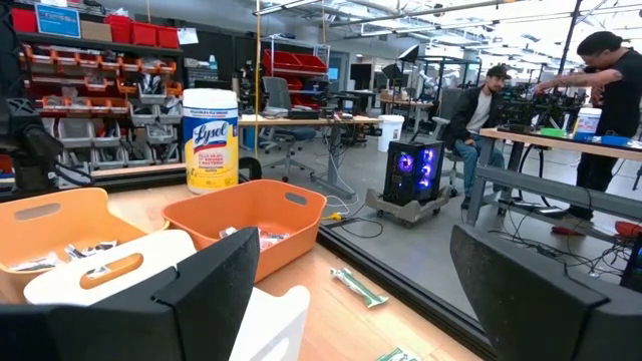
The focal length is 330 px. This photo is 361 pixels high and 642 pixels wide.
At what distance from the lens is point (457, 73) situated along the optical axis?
4.950 metres

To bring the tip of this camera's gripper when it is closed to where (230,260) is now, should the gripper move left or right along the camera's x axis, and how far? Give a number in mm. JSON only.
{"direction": "left", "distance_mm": 34}

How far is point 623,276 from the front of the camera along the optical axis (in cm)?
159.9

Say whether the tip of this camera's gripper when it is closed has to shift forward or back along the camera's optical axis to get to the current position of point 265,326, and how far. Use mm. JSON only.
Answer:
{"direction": "forward", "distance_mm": 130}

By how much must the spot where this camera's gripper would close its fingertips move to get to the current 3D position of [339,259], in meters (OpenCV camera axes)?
(0.015, 0.094, 0.365)

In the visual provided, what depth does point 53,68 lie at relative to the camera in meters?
1.711

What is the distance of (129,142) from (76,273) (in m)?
1.942

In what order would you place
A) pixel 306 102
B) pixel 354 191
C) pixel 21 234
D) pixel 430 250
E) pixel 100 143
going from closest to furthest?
pixel 21 234 < pixel 100 143 < pixel 430 250 < pixel 354 191 < pixel 306 102

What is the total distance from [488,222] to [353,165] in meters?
1.820

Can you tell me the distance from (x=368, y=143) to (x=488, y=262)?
4919 mm

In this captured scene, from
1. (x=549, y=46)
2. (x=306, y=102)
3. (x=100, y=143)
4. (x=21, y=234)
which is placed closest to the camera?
(x=21, y=234)

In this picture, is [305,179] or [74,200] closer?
[74,200]

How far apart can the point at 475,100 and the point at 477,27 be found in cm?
272.5

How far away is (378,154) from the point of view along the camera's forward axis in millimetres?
4576

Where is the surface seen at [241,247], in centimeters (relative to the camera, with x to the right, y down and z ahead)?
(-2.2, 1.8, 8.9)

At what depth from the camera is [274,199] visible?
1.797 ft

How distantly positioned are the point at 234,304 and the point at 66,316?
51 millimetres

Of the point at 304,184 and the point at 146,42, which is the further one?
the point at 304,184

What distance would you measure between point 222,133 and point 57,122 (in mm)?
1665

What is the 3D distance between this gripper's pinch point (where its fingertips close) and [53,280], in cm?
28.8

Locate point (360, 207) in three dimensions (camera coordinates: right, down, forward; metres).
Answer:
(0.335, 0.221, 2.846)

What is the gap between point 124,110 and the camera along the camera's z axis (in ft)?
6.205

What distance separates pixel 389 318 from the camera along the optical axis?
0.359 m

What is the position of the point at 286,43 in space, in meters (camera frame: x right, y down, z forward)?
(-0.503, -1.937, 4.545)

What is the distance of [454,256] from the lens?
104mm

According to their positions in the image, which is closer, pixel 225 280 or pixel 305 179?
pixel 225 280

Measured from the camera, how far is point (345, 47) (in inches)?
203.77
